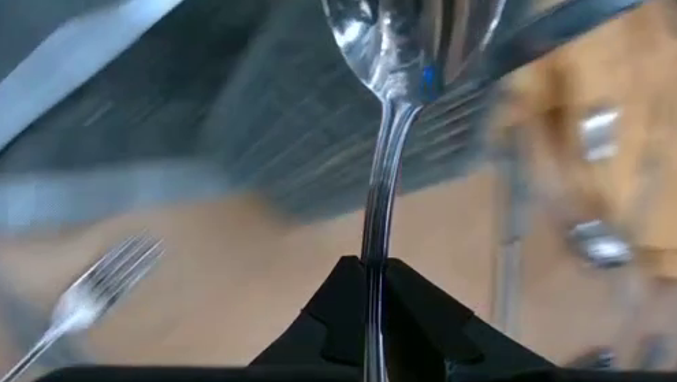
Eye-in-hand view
How far apart, point to point, are the spot at (11, 92) and the silver spoon at (404, 6)?
[a] 2.8 inches
[b] 6.6 inches
[c] 10.3 inches
[d] 4.3 inches
[b]
Looking at this photo, is the silver spoon at (404, 6) farther from the camera than the fork at (84, 299)?
[a] No
[b] Yes
[a]
how far away is the spot at (256, 253) from the camera in this shot
[a] 5.0 inches
[b] 10.2 inches
[b]
Please tell me the depth of the spot at (11, 92) as seen from the camera.
[a] 7.1 inches
[b] 10.4 inches
[a]
Is the spot at (118, 299) nearer than 20 inches to the camera or not?
[a] Yes
[b] No
[a]
